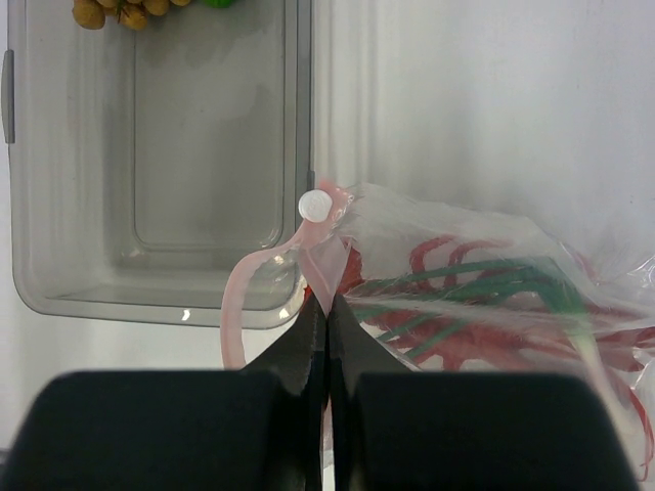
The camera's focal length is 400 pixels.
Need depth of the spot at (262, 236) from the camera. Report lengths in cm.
Approximately 41.5cm.

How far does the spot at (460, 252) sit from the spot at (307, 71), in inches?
Approximately 9.1in.

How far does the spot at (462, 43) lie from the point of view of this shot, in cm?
Approximately 36.1cm.

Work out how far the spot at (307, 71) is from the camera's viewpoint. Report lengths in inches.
Approximately 15.7in.

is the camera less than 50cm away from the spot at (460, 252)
Yes.

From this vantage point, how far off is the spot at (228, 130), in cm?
Approximately 42.2cm.

